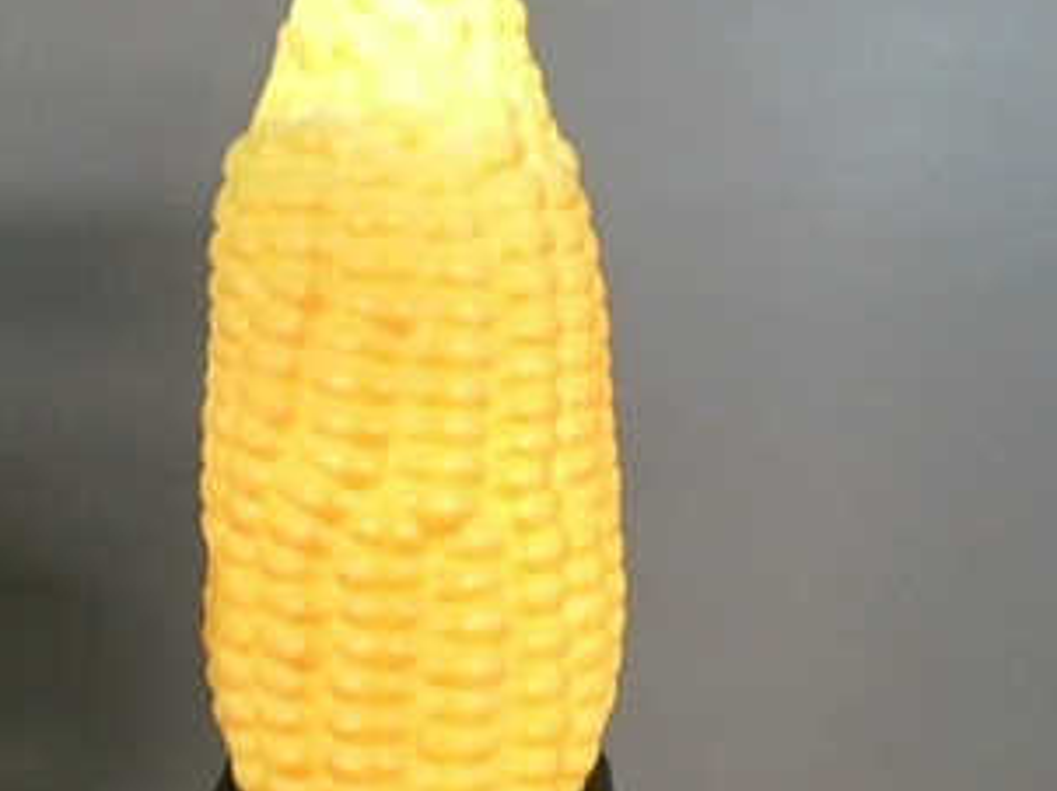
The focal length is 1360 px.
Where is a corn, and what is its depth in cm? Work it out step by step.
Location: (411, 435)
Edges: (204, 476), (617, 476)
Size in pixels = 617 - 204 = 413 px
Real size ≈ 4.1 cm
Distance = focal length * real size / size in pixels = 1360 * 4.1 / 413 = 13.5 cm
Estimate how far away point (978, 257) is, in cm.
33.7
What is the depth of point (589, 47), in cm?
33.2
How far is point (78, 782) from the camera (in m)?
0.362
